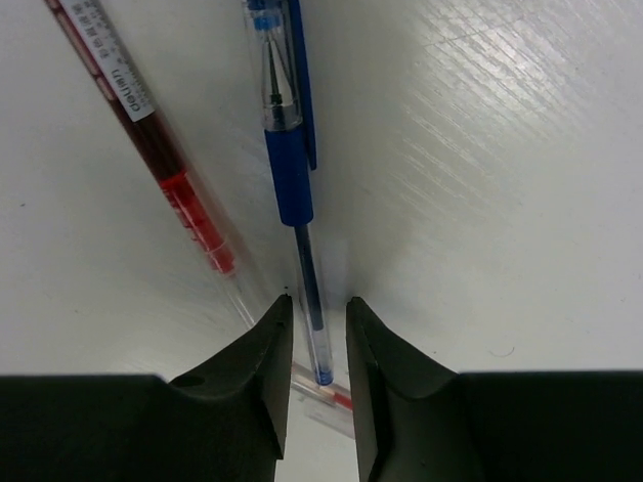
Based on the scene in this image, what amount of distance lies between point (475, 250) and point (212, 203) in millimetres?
86

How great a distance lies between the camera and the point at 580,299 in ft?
0.458

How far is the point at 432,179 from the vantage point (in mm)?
117

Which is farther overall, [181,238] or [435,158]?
[181,238]

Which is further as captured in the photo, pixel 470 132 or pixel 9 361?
pixel 9 361

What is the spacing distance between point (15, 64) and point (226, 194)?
0.064 metres

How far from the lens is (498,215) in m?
0.122

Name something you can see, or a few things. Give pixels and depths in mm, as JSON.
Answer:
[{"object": "red pen", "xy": [161, 147], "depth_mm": 113}, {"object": "blue pen", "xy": [289, 169], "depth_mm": 112}]

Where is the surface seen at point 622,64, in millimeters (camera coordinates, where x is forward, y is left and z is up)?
(95, -72, 42)

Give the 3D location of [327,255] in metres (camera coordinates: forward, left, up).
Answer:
(0.138, -0.002, -0.005)

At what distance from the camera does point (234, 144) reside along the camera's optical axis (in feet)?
0.382

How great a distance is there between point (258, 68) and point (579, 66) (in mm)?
78

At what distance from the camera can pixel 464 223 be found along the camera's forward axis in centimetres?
12.5

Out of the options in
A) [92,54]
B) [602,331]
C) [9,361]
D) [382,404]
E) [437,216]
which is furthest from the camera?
[9,361]

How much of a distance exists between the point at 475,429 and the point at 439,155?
88mm

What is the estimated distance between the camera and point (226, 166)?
12.1 centimetres

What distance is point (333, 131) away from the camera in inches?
4.38

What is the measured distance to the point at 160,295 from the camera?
0.515 feet
